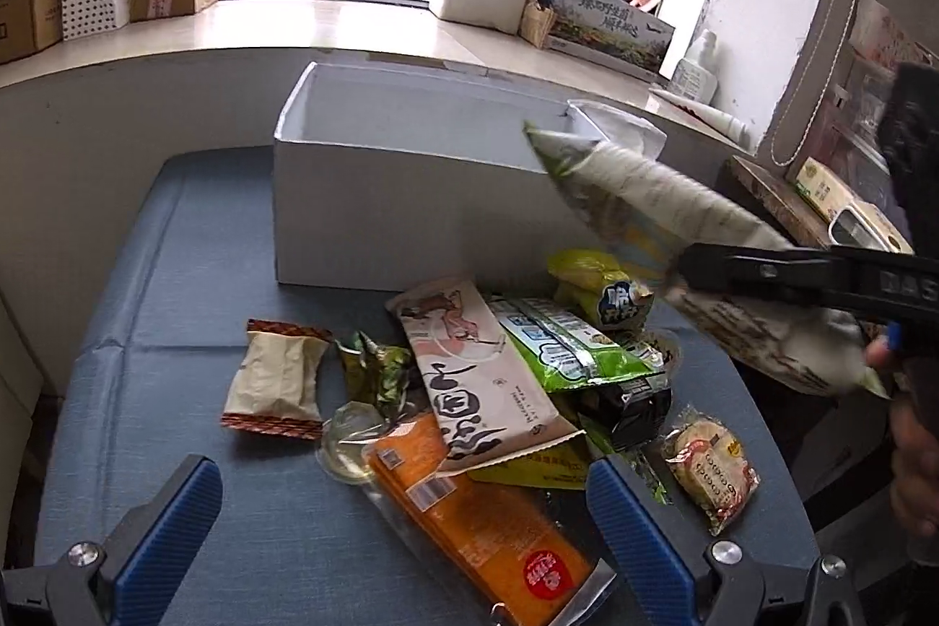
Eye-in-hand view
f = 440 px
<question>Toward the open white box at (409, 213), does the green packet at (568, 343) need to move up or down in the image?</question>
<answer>up</answer>
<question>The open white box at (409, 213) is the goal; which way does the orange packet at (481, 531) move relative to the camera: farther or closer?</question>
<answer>farther</answer>
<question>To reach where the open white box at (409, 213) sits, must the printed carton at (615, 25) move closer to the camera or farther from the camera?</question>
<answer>closer</answer>
